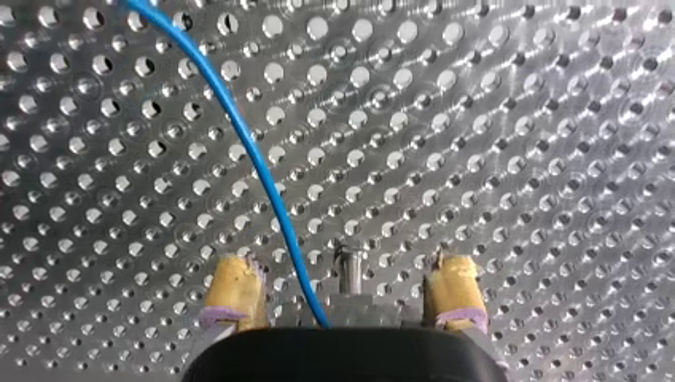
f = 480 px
(1) How far is the thin steel post at pixel x=347, y=265 from me, looking through this camera?
A. 257 mm
B. 173 mm
C. 382 mm
Solution: A. 257 mm
(2) How far is the point at x=70, y=80 from me, looking through this camera?
A. 225 mm
B. 1049 mm
C. 486 mm
D. 104 mm
Solution: A. 225 mm
(3) How far is the point at x=550, y=188 from me, looking through this camera?
A. 244 mm
B. 126 mm
Solution: A. 244 mm
(4) How far is the point at x=452, y=242 from me, looking through this camera?
A. 160 mm
B. 60 mm
C. 98 mm
D. 260 mm
Solution: D. 260 mm
(5) How far is the point at x=226, y=64 from me, looking through this camera?
A. 61 mm
B. 116 mm
C. 32 mm
D. 219 mm
Solution: D. 219 mm
(6) How far is the point at x=351, y=43 from me, looking through this camera?
A. 214 mm
B. 106 mm
Solution: A. 214 mm
(7) How far away from the viewer does the point at x=161, y=309 sit?
A. 420 mm
B. 285 mm
Solution: B. 285 mm
